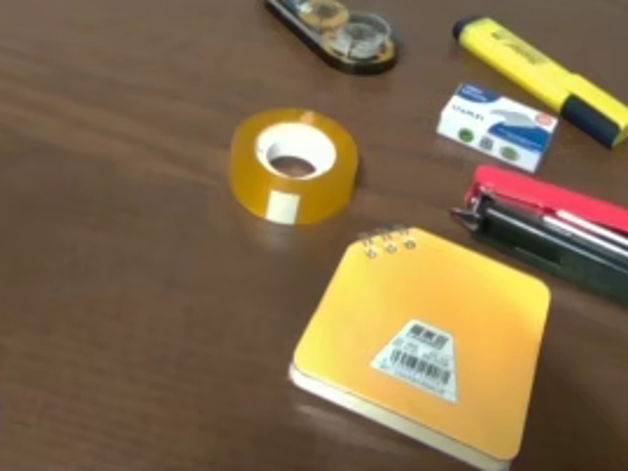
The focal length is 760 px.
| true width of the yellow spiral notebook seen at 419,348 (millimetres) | 78 |
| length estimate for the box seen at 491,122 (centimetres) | 5.3 |
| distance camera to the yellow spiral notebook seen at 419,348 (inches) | 10.5 |
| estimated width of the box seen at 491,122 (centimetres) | 3.0 |
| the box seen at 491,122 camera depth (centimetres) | 36.8 |
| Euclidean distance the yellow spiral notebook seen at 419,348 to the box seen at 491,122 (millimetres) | 138 |
